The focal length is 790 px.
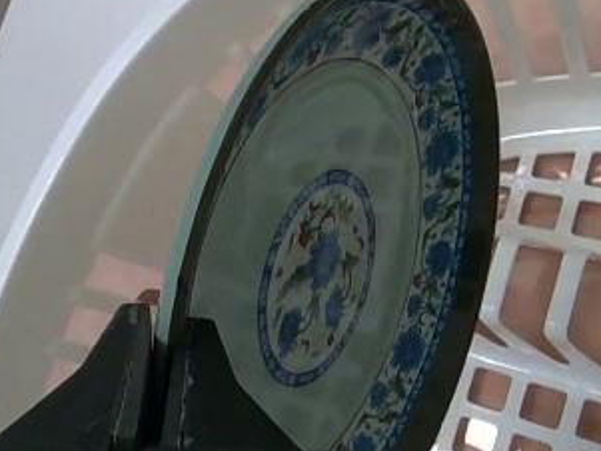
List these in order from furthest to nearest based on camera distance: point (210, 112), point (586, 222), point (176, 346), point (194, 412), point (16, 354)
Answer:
point (586, 222) → point (210, 112) → point (16, 354) → point (176, 346) → point (194, 412)

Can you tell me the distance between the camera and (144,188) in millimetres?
294

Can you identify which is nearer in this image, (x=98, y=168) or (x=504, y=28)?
(x=98, y=168)

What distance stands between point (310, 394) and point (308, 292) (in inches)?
1.15

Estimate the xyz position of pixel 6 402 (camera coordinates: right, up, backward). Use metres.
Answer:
(-0.106, -0.064, -0.271)

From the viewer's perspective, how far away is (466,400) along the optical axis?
0.343 metres

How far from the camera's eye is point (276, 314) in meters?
0.176

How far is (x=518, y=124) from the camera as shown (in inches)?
14.13

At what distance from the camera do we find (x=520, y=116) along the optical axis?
1.172 feet

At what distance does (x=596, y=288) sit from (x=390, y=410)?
10.5 centimetres

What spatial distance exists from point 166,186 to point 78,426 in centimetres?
21.9

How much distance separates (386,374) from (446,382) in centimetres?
2.2

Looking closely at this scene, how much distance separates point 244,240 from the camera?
16.1 cm

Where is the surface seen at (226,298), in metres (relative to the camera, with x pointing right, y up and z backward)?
(-0.015, -0.015, -0.159)

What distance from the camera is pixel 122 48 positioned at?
0.265 metres

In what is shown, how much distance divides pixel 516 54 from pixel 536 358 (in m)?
0.123

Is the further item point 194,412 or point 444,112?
point 444,112

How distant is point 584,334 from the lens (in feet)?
0.972

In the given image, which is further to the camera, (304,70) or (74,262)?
(74,262)

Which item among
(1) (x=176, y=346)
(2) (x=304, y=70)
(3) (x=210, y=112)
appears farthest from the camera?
(3) (x=210, y=112)

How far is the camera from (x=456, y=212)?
0.238m

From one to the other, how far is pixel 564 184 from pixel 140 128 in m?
0.185

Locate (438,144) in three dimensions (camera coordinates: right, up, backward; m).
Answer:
(0.037, 0.022, -0.224)
